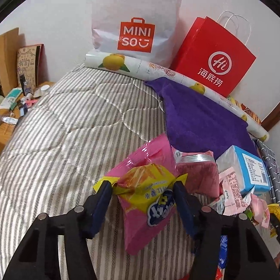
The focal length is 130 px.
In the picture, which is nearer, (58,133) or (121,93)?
(58,133)

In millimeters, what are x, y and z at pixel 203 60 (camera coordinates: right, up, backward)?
(193, 249, -318)

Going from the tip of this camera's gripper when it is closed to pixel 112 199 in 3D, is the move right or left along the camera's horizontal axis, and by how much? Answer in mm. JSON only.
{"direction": "left", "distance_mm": 34}

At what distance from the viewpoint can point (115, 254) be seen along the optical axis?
0.099 metres

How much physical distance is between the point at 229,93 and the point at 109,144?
45.9 cm

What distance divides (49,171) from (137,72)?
0.995ft

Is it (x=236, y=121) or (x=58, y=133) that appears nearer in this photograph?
(x=58, y=133)

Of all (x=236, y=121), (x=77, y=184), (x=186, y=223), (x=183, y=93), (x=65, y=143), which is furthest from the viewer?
(x=236, y=121)

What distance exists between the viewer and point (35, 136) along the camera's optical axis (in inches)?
6.00

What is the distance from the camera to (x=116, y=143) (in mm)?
193

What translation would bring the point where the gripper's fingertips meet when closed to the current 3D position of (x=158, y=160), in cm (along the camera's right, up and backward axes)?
(1.6, 2.3, -0.1)

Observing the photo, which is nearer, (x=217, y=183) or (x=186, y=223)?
(x=186, y=223)

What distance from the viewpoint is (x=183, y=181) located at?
12.1 centimetres

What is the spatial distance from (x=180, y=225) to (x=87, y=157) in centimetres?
15.1

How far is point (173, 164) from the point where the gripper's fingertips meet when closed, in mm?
38

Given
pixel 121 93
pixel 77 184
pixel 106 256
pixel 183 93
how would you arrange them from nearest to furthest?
pixel 106 256
pixel 77 184
pixel 121 93
pixel 183 93

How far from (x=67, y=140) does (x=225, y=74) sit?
18.51 inches

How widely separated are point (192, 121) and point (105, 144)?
0.690 feet

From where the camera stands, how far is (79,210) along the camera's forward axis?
68mm

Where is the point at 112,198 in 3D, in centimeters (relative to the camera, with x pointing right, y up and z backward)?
(-3.2, -6.7, -14.1)

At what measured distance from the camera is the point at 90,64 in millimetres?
297

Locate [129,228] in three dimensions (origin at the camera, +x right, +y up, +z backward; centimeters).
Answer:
(-1.0, -7.5, -9.6)

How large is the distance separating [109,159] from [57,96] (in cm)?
17.3

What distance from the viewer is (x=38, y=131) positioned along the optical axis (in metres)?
0.159

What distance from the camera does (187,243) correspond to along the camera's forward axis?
12.7 cm

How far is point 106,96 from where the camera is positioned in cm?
25.8

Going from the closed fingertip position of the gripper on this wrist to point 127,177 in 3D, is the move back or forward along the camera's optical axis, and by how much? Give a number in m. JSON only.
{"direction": "back", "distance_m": 0.018}
